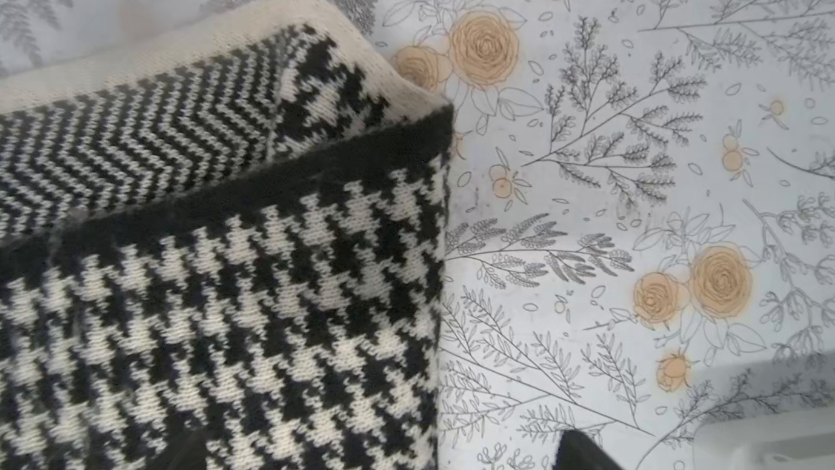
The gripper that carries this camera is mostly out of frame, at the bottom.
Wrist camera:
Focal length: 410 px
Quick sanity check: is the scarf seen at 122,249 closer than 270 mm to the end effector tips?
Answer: yes
